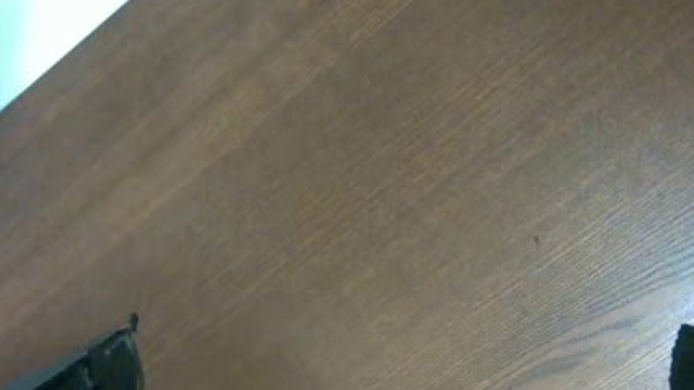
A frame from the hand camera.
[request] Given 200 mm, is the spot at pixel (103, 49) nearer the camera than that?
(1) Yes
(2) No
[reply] (2) No
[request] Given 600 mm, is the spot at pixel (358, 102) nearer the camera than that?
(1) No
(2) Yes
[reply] (2) Yes
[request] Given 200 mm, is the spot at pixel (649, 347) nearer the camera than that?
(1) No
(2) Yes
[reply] (1) No
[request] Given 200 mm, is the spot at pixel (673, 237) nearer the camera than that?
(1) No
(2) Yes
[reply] (1) No
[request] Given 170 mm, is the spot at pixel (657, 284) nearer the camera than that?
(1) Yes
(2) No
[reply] (2) No
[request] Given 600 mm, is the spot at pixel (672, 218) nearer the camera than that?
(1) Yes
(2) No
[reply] (1) Yes
